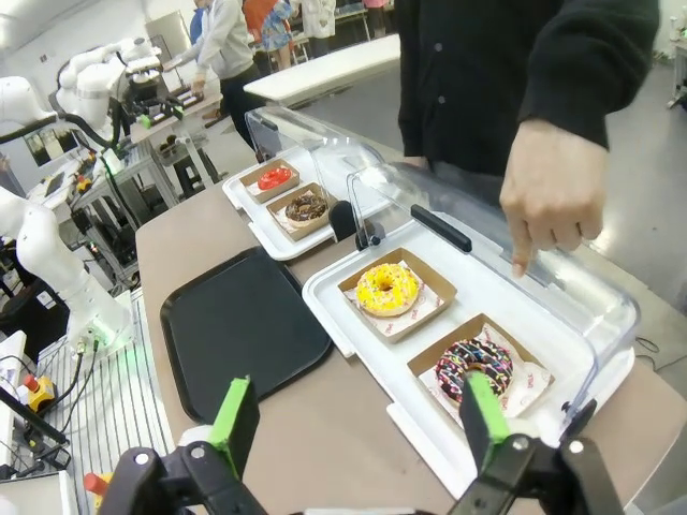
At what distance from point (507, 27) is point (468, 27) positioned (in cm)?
6.2

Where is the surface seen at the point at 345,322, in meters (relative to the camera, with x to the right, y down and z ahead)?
(0.001, 0.086, 0.583)

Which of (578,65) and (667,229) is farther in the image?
(667,229)

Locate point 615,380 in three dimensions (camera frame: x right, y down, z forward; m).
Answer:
(0.329, 0.139, 0.375)

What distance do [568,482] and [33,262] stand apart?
3.097 feet

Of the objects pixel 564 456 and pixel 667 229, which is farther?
pixel 667 229

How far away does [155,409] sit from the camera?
0.721m

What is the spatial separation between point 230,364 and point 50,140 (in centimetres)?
256.4

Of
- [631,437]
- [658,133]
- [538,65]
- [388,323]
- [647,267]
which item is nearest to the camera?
[538,65]

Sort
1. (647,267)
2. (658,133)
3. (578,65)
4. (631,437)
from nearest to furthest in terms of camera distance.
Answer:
(578,65) → (631,437) → (647,267) → (658,133)

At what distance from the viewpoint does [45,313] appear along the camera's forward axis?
142.5 centimetres

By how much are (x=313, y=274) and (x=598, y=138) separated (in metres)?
0.529

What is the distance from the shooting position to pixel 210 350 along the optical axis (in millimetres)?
617

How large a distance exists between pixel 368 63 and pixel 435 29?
1310mm

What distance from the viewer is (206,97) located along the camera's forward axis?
2148 mm

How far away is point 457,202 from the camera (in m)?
0.443

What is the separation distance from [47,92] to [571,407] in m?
5.458

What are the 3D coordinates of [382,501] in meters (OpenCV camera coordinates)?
(0.043, 0.267, 0.381)

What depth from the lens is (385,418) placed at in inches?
18.06

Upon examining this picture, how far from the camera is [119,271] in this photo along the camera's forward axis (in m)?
2.183

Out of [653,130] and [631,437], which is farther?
[653,130]

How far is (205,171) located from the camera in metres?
2.305

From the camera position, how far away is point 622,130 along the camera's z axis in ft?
7.656
